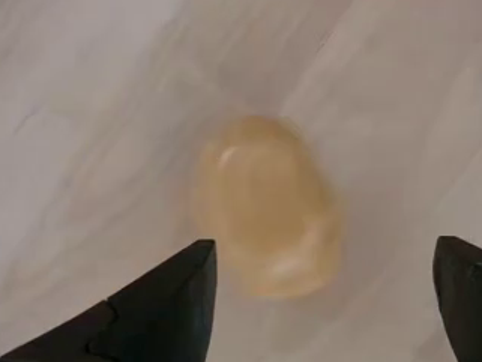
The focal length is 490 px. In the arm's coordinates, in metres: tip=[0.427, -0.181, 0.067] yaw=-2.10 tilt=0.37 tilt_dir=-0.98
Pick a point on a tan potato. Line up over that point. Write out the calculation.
Tan potato: pixel (266, 206)
Where the gripper would land: (287, 239)
Gap right in the picture ≈ -0.006 m
Gap up in the picture ≈ 0.010 m
Picture right, in the arm's axes = (cos(yaw), sin(yaw)) = (cos(-2.10), sin(-2.10)) = (-0.505, -0.863)
Picture up, in the arm's axes = (-sin(yaw), cos(yaw)) = (0.863, -0.505)
Move = gap right × picture right + gap up × picture up = -0.006 × (-0.505, -0.863) + 0.010 × (0.863, -0.505) = (0.012, 0.000) m
Goal = tip + move = (0.427, -0.181) + (0.012, 0.000) = (0.439, -0.181) m
Distance to move = √(0.012² + 0.000²) = 0.012 m
Lined up already (within 0.02 m)? 0.012 < 0.02, so yes
